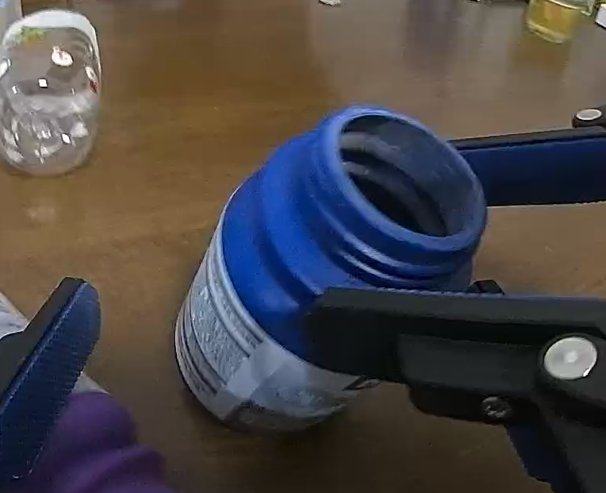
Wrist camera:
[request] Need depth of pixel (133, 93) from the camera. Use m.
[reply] 0.301
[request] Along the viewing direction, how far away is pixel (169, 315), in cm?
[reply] 18.8
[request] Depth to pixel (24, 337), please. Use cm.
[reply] 8.5
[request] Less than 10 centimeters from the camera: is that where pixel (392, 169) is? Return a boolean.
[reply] false
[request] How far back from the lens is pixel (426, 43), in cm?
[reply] 42.4
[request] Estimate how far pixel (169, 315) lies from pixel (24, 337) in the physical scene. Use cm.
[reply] 10.3
